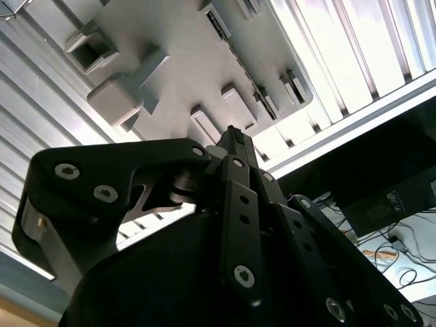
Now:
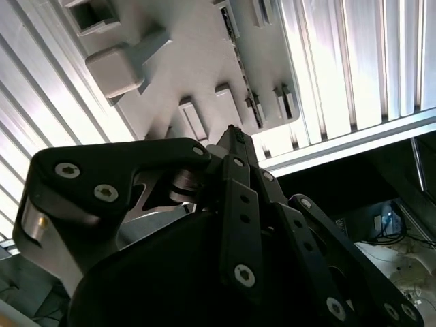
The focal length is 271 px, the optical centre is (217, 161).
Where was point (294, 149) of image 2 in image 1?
[316, 132]
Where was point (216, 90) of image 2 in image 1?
[222, 93]
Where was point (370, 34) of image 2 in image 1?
out of view
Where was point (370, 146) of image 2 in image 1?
[399, 111]
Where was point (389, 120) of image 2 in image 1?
[413, 78]
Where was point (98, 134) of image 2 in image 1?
hidden
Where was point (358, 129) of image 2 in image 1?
[381, 96]
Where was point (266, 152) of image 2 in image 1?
[287, 141]
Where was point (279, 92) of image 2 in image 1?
[286, 79]
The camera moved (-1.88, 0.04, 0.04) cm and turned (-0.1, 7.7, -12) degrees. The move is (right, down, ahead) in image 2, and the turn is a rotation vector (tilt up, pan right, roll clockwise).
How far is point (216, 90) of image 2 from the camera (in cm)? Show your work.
Same point in image 1: (222, 93)
Lens distortion: small
Corrected for the turn = (222, 93) rotated by (0.1, -7.7, 12) degrees = (200, 91)
Disparity in x = 200 - 216 = -16 px
Pixels from centre = 200 - 217 = -17 px
Depth = (focal length * move right - pixels from centre * move ahead) / disparity = (271 * (-1.88) - (-17) * 0.04) / (-16) = (-509.48 - (-0.68)) / (-16) = -508.8 / (-16) = 31.8 cm
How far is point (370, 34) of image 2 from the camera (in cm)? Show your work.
Same point in image 1: out of view, so can't triangulate
Depth by eye ≈ 29.5 cm
